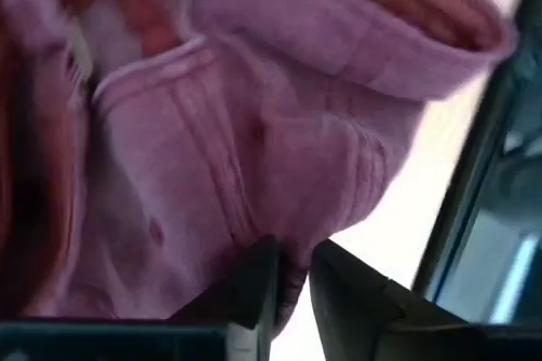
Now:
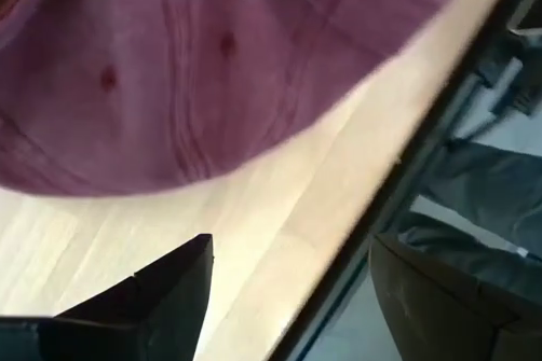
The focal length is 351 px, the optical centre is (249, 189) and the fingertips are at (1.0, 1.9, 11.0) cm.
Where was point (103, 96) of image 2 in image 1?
[159, 252]
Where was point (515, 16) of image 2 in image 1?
out of view
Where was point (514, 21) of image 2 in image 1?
out of view
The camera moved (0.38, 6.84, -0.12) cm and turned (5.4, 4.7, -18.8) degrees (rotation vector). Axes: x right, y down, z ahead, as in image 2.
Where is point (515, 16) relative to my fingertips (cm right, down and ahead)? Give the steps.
Match in image 1: out of view, so can't triangulate
Depth ≈ 20.4 cm
Right of the camera ≈ 15.7 cm
Down from the camera ≈ -10.2 cm
Offset = (right, down, depth) − fingertips = (15.7, -10.2, 20.4) − (1.0, 1.9, 11.0) = (14.7, -12.1, 9.4) cm
Would closing now pinch that exact spot? no
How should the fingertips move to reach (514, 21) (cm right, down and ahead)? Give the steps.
Match in image 1: out of view, so can't triangulate
Depth ≈ 20.3 cm
Right of the camera ≈ 15.6 cm
Down from the camera ≈ -9.9 cm
Offset = (right, down, depth) − fingertips = (15.6, -9.9, 20.3) − (1.0, 1.9, 11.0) = (14.6, -11.8, 9.3) cm
Would closing now pinch that exact spot? no
